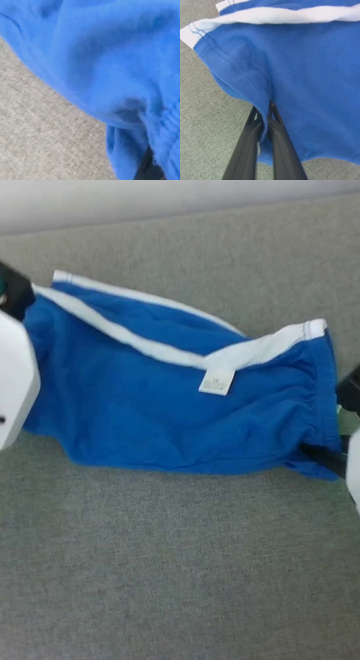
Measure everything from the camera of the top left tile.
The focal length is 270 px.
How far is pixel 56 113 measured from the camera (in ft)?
0.442

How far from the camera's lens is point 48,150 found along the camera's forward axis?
13.4cm

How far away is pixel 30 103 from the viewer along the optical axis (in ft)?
0.464

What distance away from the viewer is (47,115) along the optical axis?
5.38 inches

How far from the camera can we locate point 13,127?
0.472ft

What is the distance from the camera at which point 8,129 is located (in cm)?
14.5

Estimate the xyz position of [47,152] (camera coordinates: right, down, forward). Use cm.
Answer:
(-1.9, 2.9, 13.5)

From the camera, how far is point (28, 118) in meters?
0.141

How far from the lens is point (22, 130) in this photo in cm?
14.2

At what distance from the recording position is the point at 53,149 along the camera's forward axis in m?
0.133
